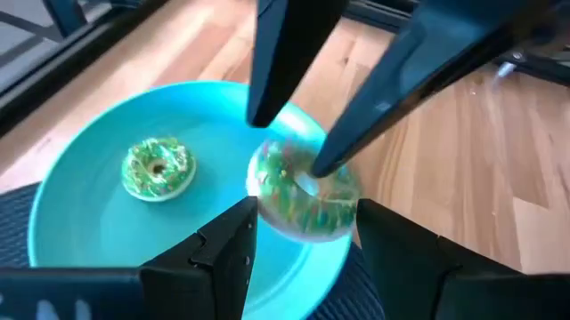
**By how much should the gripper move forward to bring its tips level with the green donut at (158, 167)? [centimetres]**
9.3 cm or so.

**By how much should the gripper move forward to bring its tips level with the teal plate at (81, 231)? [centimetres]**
6.4 cm or so.

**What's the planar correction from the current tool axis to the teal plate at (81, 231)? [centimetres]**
Go 14.5 cm left and 5.1 cm down.

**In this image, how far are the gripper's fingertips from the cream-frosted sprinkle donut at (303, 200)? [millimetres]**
I'd put it at 9 mm.

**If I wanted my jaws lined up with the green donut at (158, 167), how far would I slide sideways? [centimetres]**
About 10.1 cm left, I think.

